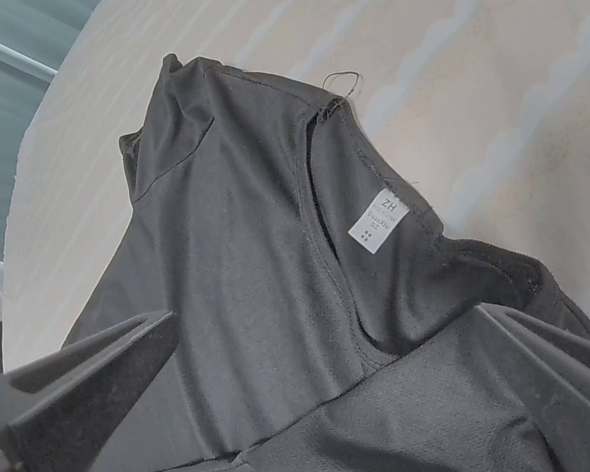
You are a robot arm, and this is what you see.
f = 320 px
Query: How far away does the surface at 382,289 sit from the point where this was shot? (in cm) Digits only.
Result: 16.5
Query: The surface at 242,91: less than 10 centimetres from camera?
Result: no
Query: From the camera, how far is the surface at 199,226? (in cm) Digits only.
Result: 26.1
